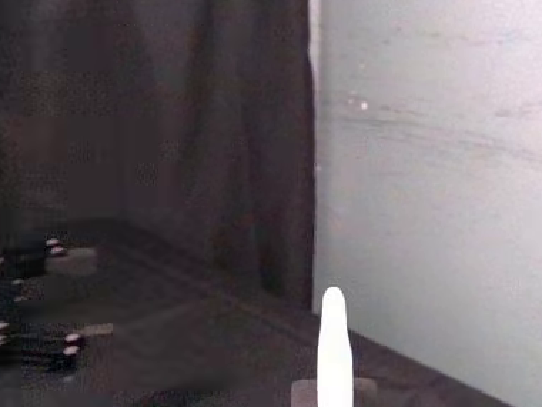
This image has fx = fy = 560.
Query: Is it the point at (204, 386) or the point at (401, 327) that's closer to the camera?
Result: the point at (204, 386)
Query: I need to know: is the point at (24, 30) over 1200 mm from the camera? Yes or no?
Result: no
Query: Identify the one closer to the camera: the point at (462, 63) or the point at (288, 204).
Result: the point at (462, 63)
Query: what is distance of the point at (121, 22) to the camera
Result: 826 mm
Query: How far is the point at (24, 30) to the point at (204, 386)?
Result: 559 mm
